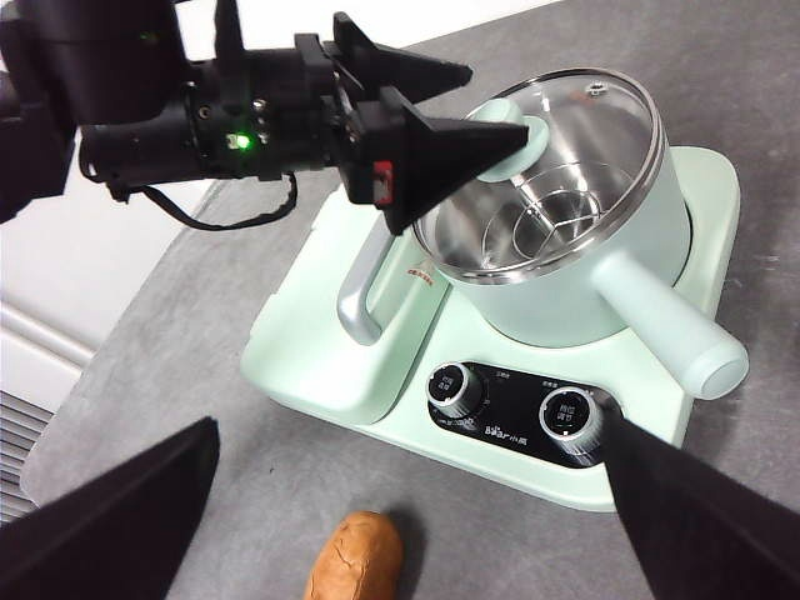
Report the distance the pot located at x=584, y=278 lies ahead of the fingertips along the gripper's heading.
A) 0.396 meters
B) 0.182 meters
C) 0.864 meters

B

Say whether the arm needs to shift left or right to align with the potato located at x=356, y=568.
A) left
B) right

A

How far left/right must the TCP travel to sit in line with the pot located at x=584, y=278?
A) left: 0.093 meters
B) right: 0.093 meters

B

My hand camera: how far up or down to the potato located at x=356, y=568 from my aim?
A) up: 0.226 meters
B) down: 0.226 meters

B

Please say whether the lid located at x=509, y=230 lies to the right of the robot's hand.
A) Yes
B) No

A

What's the forward offset of the potato located at x=356, y=568 from the fingertips along the tool axis?
A) 0.809 meters
B) 1.731 meters
C) 0.378 meters
D) 0.177 meters

D

